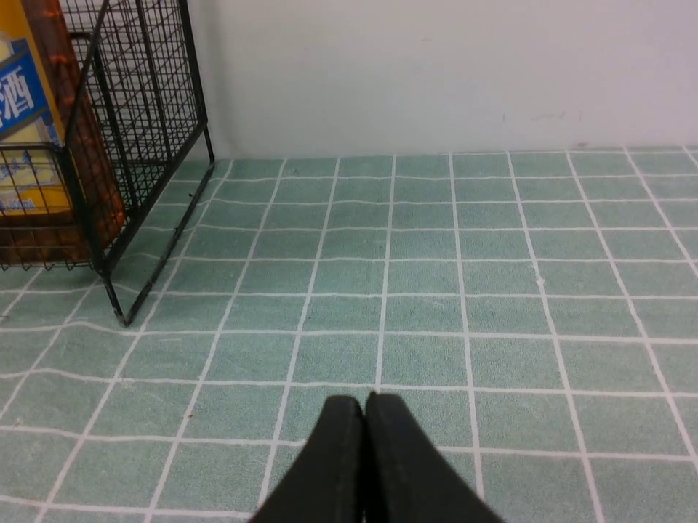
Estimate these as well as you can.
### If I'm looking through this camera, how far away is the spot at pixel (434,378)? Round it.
35cm

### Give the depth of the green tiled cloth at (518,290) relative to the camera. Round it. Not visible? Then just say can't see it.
41cm

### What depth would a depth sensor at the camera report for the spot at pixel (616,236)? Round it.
45cm

